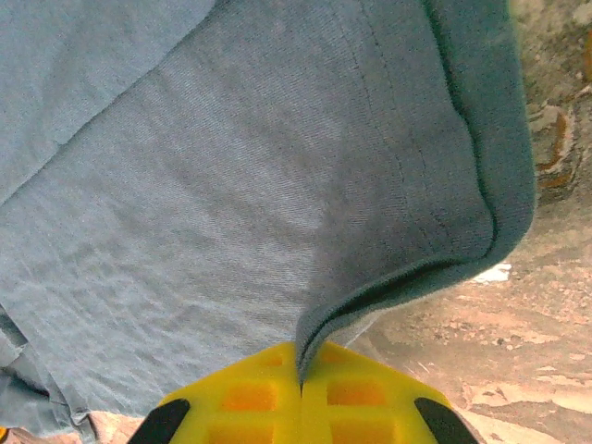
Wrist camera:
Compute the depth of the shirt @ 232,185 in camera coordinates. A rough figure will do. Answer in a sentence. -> From the lens, the shirt @ 232,185 is about 12 cm away.
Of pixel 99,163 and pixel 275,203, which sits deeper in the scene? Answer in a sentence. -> Given pixel 99,163 and pixel 275,203, the farther one from the lens is pixel 99,163.
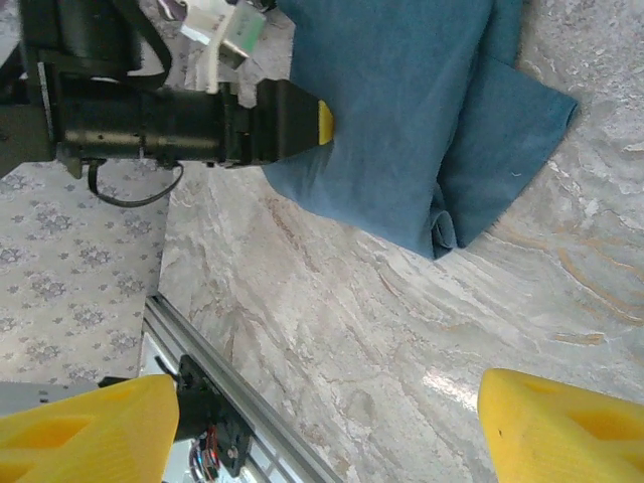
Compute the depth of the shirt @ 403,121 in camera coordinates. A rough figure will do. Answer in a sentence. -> From the lens, the shirt @ 403,121 is about 27 cm away.
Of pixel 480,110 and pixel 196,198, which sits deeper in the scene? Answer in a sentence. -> Given pixel 480,110 and pixel 196,198, the farther one from the lens is pixel 196,198.
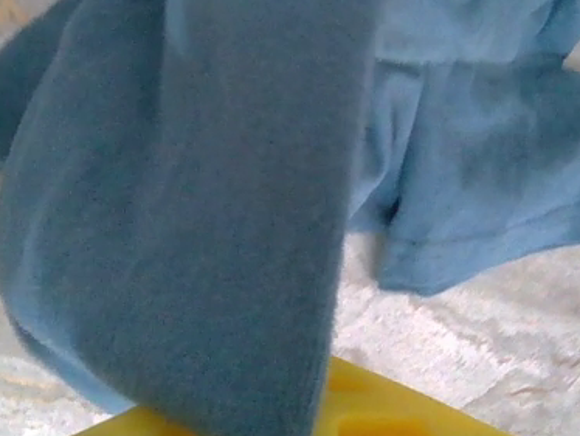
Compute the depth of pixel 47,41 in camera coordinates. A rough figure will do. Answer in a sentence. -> From the lens, pixel 47,41 is about 20 cm away.
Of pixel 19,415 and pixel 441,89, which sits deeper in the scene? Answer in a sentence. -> Given pixel 19,415 and pixel 441,89, the farther one from the lens is pixel 441,89.
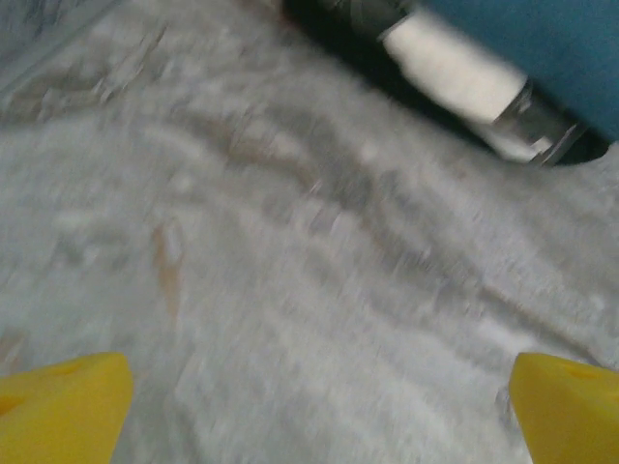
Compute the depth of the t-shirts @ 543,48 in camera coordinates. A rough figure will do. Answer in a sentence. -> From the lens, the t-shirts @ 543,48 is about 20 cm away.
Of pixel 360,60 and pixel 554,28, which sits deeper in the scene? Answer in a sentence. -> Given pixel 360,60 and pixel 554,28, the farther one from the lens is pixel 360,60.
